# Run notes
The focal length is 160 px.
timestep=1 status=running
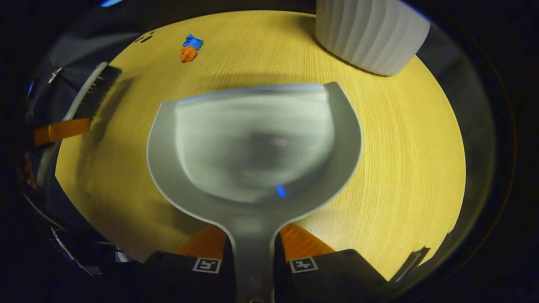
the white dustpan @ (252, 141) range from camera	6.2 inches
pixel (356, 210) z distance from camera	5.5 inches
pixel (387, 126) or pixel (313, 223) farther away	pixel (387, 126)
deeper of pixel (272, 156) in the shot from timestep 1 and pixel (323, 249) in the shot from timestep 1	pixel (272, 156) in the shot from timestep 1
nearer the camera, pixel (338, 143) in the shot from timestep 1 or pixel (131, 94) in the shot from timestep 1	pixel (338, 143) in the shot from timestep 1
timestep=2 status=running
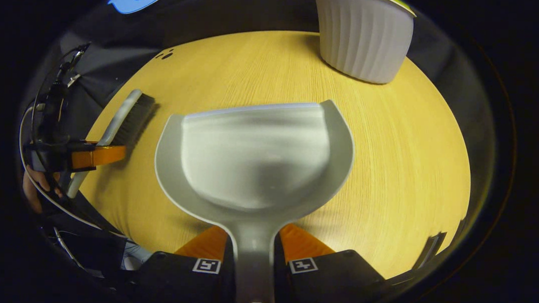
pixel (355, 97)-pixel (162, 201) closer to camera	pixel (162, 201)
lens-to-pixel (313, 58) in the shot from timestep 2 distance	10.7 inches
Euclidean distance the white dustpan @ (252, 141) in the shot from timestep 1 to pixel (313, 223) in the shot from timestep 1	4.4 inches
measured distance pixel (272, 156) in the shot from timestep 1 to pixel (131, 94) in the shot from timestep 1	11.3 inches
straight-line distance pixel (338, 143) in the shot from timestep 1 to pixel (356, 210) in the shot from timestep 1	3.3 inches
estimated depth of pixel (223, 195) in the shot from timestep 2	6.0 inches
